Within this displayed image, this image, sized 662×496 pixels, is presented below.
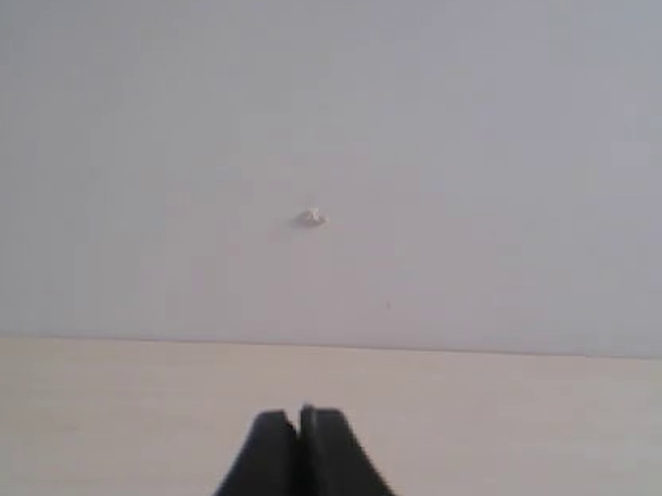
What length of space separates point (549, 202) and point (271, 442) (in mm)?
636

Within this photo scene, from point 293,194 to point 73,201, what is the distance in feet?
0.59

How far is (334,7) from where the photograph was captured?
0.61m

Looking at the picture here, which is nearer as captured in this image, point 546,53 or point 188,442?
point 188,442

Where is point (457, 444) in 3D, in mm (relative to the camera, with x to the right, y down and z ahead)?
(95, 148, 595)

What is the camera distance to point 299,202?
664 mm

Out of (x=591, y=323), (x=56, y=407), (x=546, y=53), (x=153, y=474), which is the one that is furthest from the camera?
(x=591, y=323)

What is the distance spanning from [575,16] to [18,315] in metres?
0.52

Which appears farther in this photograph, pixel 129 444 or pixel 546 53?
pixel 546 53

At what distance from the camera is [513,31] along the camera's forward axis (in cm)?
63.8

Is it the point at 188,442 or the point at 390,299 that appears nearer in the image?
the point at 188,442

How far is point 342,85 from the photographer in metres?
0.63

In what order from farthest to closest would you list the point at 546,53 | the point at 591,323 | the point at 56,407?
1. the point at 591,323
2. the point at 546,53
3. the point at 56,407

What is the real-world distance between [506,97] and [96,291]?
1.256ft

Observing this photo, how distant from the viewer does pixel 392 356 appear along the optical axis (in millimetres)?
729

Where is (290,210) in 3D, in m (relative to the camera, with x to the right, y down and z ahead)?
(-0.035, -0.032, 0.666)

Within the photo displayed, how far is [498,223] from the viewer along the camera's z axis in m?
0.70

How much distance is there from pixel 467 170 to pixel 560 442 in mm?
233

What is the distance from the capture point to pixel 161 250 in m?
0.66

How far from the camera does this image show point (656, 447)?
632 millimetres

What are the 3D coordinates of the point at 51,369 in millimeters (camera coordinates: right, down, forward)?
(-226, 99, 624)

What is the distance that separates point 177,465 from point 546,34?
437 millimetres

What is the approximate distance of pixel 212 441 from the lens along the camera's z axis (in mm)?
554
